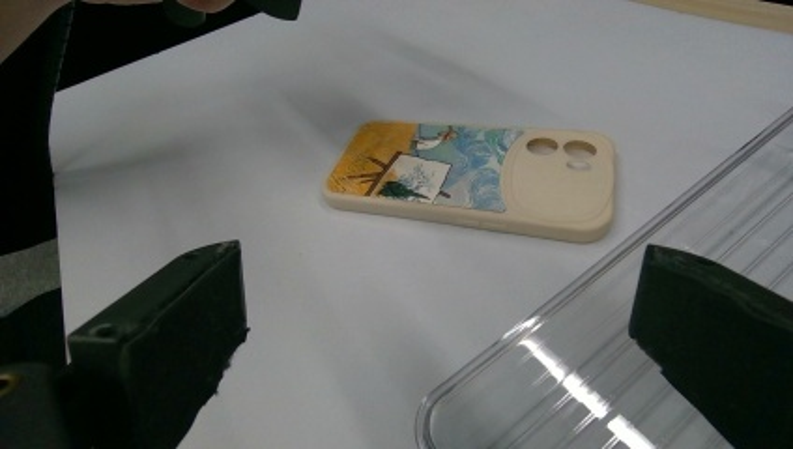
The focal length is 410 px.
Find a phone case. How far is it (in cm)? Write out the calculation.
Pixel: (507, 180)
Edge pixels: (339, 159), (612, 190)
Apparent size = √((612 − 339)² + (190 − 159)²) = 275 px
Real size ≈ 16.3 cm
Distance = focal length × real size / apparent size = 410 × 16.3 / 275 = 24.3 cm
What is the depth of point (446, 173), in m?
0.242
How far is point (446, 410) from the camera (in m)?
0.167
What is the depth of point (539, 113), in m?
0.285
